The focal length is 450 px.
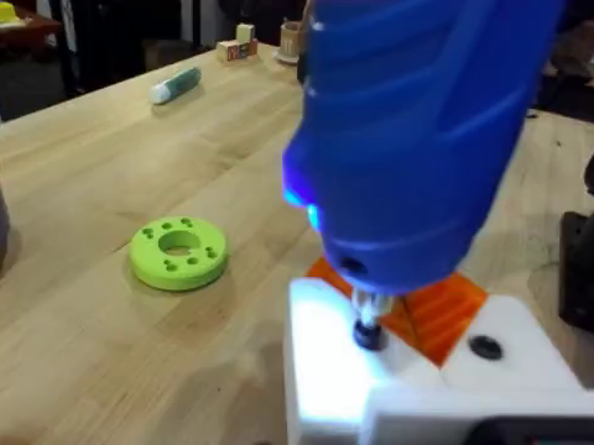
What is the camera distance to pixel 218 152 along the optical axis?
0.602 metres

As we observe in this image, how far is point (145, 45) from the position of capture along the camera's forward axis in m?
2.435

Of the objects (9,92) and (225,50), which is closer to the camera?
(225,50)

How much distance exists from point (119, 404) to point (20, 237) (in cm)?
21.7

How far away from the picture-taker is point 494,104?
10.4cm

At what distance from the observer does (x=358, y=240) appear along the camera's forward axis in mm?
124

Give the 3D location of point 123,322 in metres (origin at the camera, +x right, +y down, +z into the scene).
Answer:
(-0.139, 0.080, 0.351)

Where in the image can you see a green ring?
(178, 251)

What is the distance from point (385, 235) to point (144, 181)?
0.455 metres

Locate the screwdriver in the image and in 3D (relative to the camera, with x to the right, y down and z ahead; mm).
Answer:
[421,124], at (27, -22, 102)

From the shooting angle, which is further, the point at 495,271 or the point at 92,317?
the point at 495,271

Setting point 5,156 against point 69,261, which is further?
point 5,156

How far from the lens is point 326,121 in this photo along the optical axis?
4.37 inches

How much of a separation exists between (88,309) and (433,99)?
1.115ft

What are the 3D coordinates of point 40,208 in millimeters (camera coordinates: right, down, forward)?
(-269, -15, 457)

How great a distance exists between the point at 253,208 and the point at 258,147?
0.492ft

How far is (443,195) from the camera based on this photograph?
0.112 metres

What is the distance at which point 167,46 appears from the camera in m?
2.282

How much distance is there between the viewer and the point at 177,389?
1.016 ft
